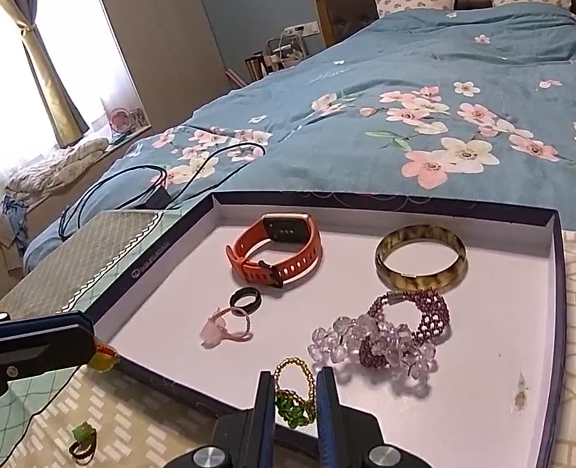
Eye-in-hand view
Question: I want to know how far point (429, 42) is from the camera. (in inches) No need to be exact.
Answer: 48 in

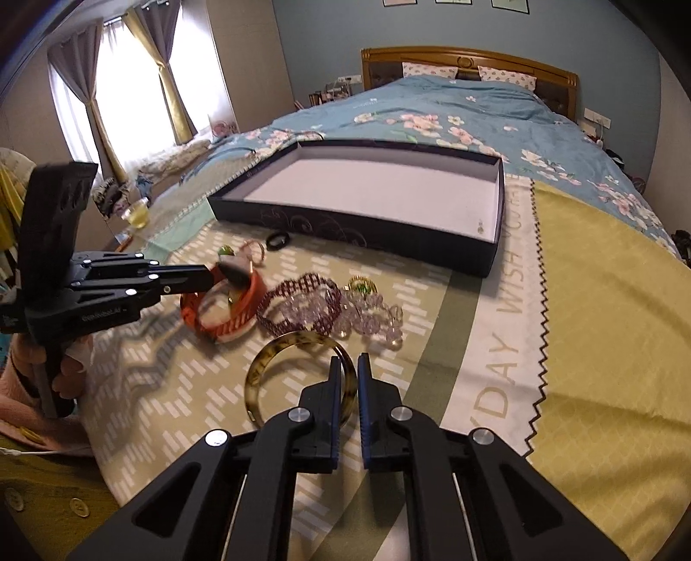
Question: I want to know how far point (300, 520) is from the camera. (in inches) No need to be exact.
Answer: 4 in

